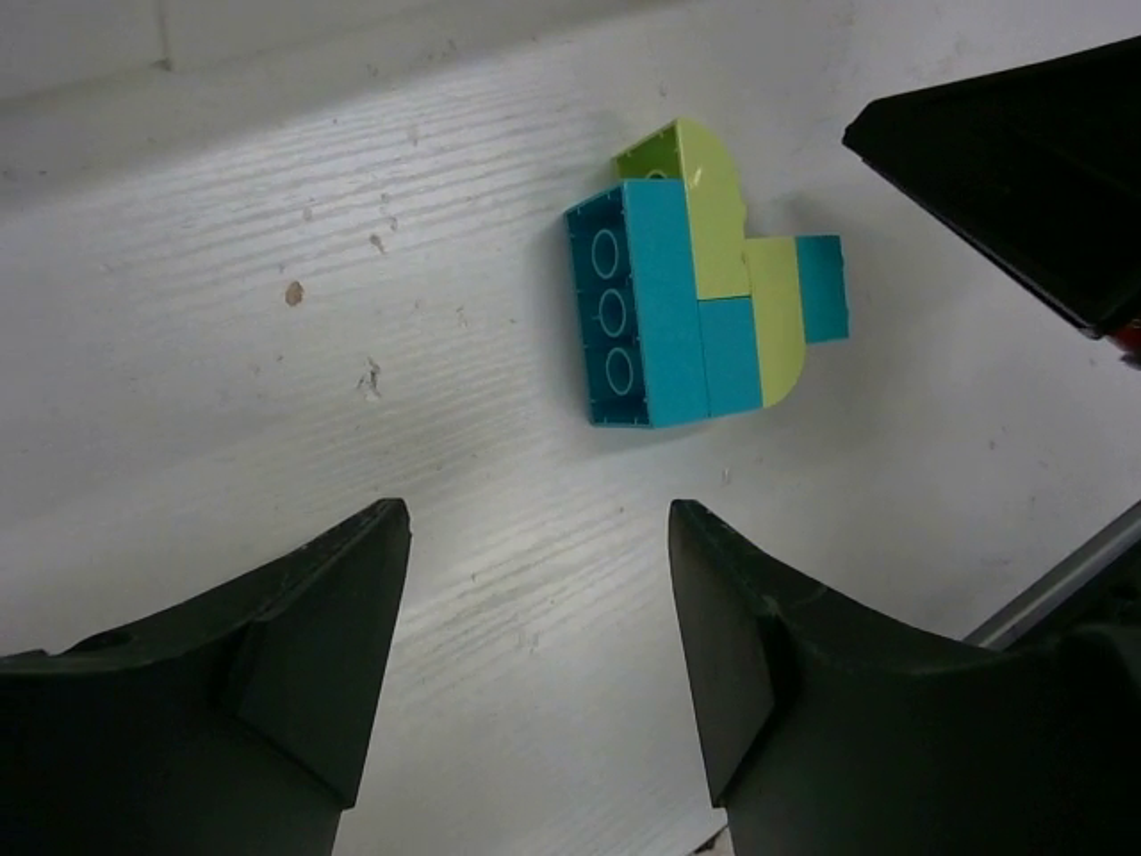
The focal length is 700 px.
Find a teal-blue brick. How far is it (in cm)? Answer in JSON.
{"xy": [632, 254], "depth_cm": 17.6}
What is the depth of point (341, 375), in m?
0.174
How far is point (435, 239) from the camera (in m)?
0.184
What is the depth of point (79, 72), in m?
0.140
